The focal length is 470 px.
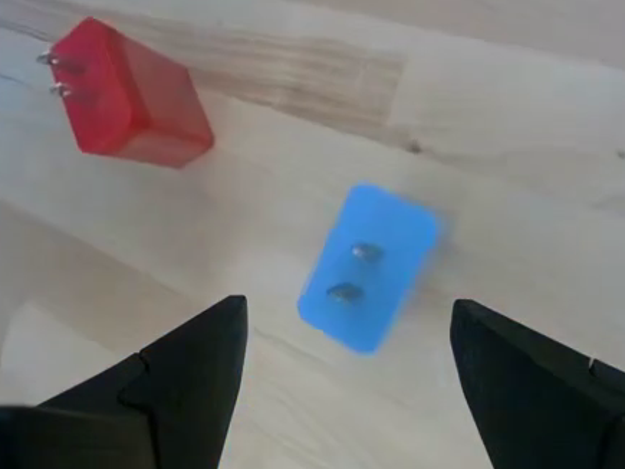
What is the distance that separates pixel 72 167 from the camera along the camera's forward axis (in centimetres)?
24.8

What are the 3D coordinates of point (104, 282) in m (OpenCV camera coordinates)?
(-0.109, 0.025, 0.240)

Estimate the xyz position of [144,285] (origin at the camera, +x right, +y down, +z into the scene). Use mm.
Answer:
(-84, 26, 231)

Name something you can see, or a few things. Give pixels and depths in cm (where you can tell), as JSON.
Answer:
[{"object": "blue plug block", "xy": [368, 266]}, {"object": "red plug block", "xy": [130, 91], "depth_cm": 16.8}]

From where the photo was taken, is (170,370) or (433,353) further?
(433,353)

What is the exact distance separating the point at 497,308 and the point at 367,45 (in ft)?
0.379

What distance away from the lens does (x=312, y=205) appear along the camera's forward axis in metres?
0.199

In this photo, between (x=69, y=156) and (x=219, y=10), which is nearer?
(x=219, y=10)

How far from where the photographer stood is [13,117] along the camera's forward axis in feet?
0.866

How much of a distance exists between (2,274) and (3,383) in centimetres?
6.5

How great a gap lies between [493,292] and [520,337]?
0.094 m

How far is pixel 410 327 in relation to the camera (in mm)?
184

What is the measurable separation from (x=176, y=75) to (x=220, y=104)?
0.075 feet

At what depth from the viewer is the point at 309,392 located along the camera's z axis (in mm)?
200

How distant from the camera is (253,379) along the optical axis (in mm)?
209

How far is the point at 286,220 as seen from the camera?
0.203 metres

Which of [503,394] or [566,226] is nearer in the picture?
[503,394]

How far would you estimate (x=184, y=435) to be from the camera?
0.223 ft
